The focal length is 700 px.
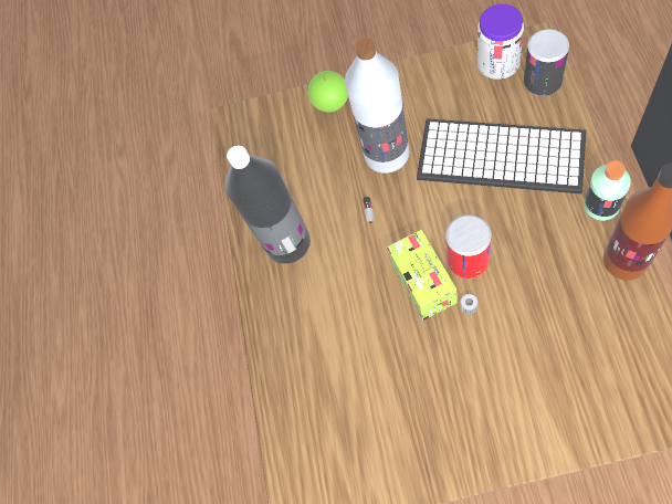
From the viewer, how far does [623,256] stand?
1.096m

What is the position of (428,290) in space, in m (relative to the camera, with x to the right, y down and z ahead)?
(0.152, 0.063, 1.143)

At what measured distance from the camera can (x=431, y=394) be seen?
3.764 ft

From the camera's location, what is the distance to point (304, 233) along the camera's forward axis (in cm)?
125.4

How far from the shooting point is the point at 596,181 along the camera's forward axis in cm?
114.4

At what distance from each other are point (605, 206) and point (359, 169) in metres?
0.455

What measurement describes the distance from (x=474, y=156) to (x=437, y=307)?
31.2 centimetres

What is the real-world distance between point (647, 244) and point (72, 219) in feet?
5.662

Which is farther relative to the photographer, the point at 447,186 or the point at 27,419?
the point at 27,419

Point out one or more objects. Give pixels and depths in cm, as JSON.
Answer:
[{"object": "bottle", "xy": [607, 190], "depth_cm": 113.3}, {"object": "can", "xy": [545, 62], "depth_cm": 124.4}, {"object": "keyboard", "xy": [503, 156], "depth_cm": 128.2}]

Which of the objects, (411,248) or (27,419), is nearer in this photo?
(411,248)

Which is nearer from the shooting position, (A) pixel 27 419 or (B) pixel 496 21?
(B) pixel 496 21

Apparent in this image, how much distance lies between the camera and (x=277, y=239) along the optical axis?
3.918 feet

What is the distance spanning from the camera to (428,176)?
129.5cm

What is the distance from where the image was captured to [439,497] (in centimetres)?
108.1

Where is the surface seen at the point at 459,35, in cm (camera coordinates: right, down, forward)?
(39.4, -69.0, 221.8)

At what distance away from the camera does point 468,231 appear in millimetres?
1133

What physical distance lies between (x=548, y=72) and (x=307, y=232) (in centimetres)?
53.2
